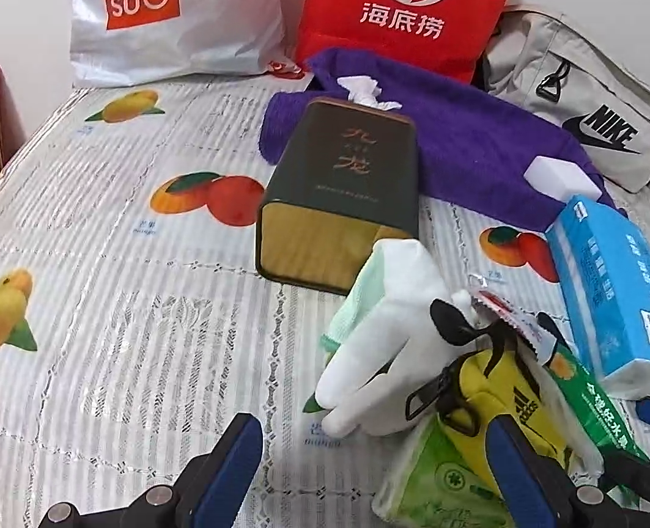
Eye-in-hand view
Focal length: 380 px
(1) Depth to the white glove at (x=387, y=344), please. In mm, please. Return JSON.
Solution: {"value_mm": 162}
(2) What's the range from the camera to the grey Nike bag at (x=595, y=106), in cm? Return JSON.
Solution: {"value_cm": 36.9}
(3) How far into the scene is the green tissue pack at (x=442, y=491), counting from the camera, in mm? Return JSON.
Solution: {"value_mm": 124}
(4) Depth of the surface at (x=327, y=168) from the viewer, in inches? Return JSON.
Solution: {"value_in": 7.6}
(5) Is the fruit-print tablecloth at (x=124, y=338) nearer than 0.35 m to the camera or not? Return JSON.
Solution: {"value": true}
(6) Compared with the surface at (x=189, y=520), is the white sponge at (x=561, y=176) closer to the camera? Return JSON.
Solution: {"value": false}
